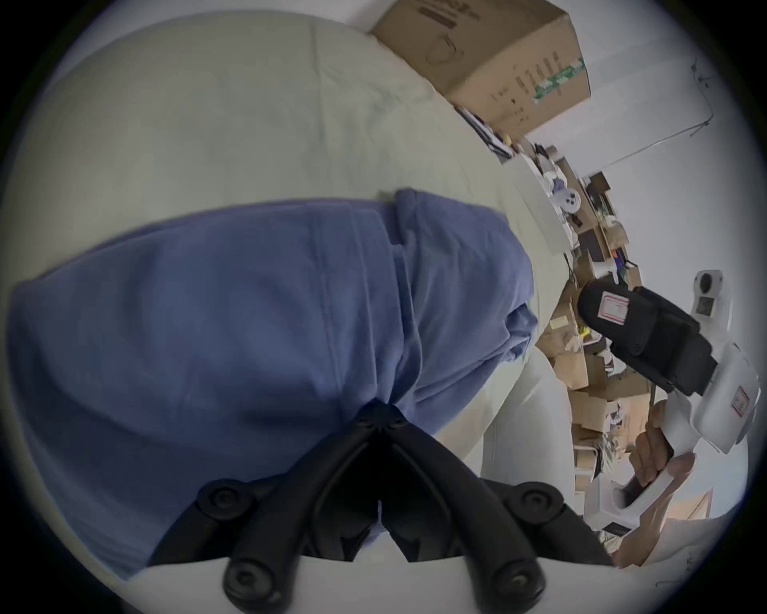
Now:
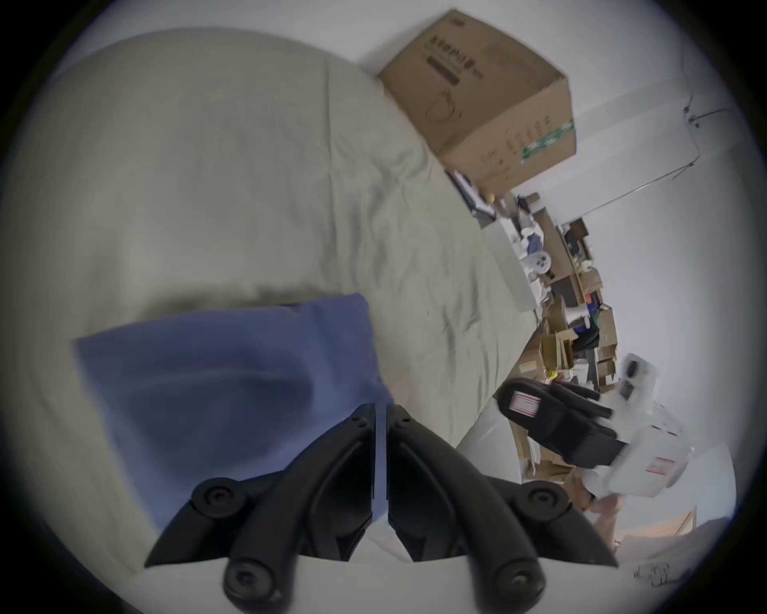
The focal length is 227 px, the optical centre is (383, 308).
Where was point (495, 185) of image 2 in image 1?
[511, 127]
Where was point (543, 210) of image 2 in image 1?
[563, 159]
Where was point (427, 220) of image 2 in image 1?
[439, 141]
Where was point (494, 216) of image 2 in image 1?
[513, 154]
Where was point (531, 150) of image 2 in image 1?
[544, 88]
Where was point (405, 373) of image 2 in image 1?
hidden
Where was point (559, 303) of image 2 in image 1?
[585, 256]
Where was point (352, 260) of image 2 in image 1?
[348, 160]
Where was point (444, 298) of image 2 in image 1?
hidden
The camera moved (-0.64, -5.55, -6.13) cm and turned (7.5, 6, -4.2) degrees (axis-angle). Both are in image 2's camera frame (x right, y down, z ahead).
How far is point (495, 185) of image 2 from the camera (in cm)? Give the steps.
Match in image 1: (511, 127)
Lens distortion: too large to triangulate
Depth ≈ 81.6 cm
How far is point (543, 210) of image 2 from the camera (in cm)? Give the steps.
Match in image 1: (563, 159)
Lens distortion: too large to triangulate
Depth ≈ 128.8 cm
